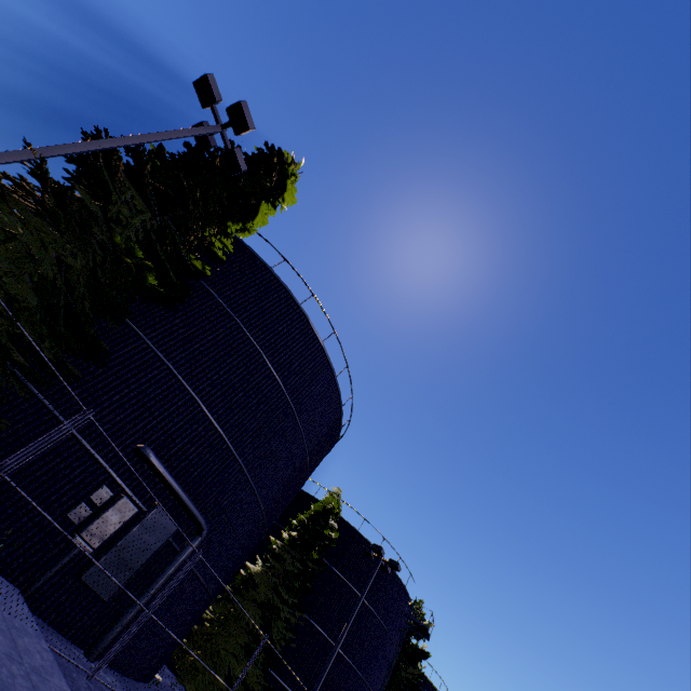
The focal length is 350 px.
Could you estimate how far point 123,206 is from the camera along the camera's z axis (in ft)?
29.0

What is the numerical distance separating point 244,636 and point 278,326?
13.6 meters

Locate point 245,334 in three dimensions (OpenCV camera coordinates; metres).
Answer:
(-3.96, -0.45, 13.69)

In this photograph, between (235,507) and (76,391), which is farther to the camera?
(235,507)

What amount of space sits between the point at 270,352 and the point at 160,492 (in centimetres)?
614

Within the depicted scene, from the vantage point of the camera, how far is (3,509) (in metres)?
8.31

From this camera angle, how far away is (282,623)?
18250 millimetres

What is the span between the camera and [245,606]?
15.6 metres

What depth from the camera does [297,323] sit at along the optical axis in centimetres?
1548

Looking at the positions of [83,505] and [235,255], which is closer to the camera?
[83,505]

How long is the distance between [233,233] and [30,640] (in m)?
10.8

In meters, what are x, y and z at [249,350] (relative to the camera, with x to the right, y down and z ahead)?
(-3.77, 0.19, 13.62)

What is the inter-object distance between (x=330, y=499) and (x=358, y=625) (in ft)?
32.6

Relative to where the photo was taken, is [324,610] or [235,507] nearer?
[235,507]

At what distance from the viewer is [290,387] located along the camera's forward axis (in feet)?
48.7

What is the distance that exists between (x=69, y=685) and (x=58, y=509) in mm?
3797

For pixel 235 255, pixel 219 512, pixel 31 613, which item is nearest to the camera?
pixel 31 613

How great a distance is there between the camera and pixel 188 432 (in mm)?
11477

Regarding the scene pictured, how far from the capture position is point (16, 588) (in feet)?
26.7

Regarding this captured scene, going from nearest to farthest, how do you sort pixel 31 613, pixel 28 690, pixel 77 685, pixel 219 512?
pixel 28 690
pixel 77 685
pixel 31 613
pixel 219 512

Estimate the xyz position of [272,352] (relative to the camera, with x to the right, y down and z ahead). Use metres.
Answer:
(-3.02, 0.29, 14.30)

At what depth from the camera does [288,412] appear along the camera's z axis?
580 inches

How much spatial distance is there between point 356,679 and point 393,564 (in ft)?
30.8
